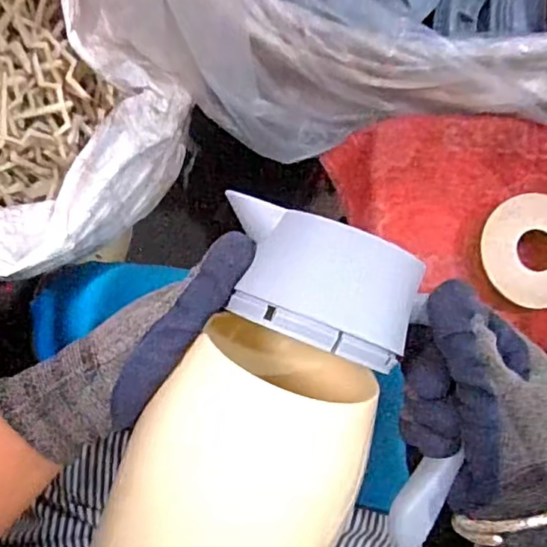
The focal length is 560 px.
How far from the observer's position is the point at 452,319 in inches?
11.89

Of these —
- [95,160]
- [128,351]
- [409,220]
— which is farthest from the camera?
[409,220]

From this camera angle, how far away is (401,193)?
0.561 m

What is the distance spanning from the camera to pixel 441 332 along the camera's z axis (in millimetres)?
304

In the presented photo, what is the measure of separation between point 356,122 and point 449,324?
1.082 ft

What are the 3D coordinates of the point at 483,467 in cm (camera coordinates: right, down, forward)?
(10.5, 10.0, 29.3)

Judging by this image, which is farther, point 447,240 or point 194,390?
point 447,240

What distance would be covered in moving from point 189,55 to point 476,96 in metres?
0.268

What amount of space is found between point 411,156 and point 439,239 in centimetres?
8.1

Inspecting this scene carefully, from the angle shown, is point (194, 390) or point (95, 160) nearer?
point (194, 390)

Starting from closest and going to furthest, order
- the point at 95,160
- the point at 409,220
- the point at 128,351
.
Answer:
the point at 128,351 → the point at 95,160 → the point at 409,220

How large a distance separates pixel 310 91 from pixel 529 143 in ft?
0.691

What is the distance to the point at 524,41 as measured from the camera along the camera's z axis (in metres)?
0.568

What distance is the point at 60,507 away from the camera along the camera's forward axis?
369 millimetres

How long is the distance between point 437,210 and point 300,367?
0.886 ft

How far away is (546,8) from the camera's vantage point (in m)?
0.632

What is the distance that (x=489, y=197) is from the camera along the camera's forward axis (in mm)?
587

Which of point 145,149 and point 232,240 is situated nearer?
point 232,240

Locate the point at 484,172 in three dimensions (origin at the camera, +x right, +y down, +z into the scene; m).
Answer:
(0.190, -0.086, 0.586)

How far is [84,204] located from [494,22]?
43.2 cm

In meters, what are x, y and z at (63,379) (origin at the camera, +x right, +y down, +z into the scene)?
(-0.111, 0.056, 0.280)

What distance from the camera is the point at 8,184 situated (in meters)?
0.546

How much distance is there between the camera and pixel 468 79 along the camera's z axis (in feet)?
1.899
